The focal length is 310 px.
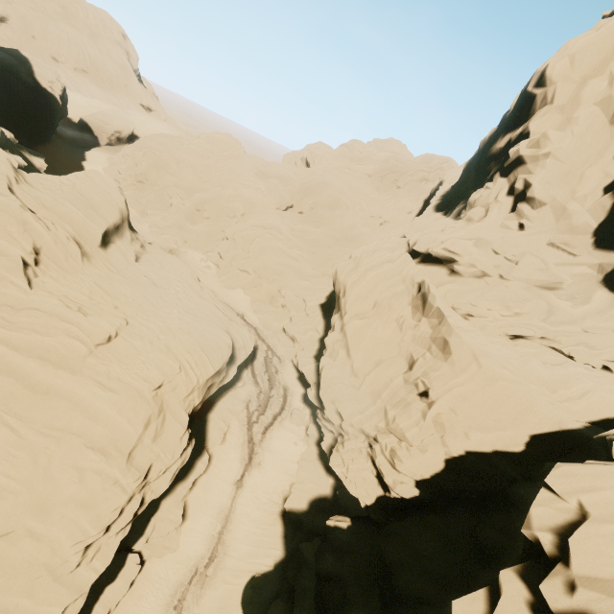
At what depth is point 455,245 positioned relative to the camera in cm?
2019

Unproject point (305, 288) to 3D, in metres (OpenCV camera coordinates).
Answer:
(-0.19, -2.43, 39.81)

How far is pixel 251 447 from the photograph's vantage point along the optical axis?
1057 inches

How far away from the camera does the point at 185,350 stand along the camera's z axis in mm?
20328

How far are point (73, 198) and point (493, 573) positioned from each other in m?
32.3

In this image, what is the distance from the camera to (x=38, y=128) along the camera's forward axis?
51.0 m

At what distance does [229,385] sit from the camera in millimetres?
28781

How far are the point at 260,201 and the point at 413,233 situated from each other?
89.1 feet

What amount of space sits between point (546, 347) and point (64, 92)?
79827 millimetres

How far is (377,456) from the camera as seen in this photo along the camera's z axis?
19078mm

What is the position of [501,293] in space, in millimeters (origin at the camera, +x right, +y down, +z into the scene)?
(12795, -916, 20219)

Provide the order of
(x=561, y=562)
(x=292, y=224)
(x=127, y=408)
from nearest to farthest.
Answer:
(x=561, y=562) < (x=127, y=408) < (x=292, y=224)

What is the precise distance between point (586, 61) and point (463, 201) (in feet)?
32.6

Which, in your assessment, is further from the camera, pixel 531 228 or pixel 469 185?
pixel 469 185

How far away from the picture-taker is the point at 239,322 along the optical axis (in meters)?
30.7

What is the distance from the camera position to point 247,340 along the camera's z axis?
1122 inches

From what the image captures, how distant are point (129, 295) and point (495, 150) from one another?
27686 mm

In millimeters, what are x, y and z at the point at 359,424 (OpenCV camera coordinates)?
(3616, 8129, 21234)

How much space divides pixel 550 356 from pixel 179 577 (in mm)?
27207

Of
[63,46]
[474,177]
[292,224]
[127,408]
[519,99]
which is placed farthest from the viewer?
[63,46]

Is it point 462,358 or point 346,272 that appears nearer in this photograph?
point 462,358

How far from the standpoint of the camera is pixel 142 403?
1672 centimetres

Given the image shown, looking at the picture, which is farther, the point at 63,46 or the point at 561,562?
the point at 63,46
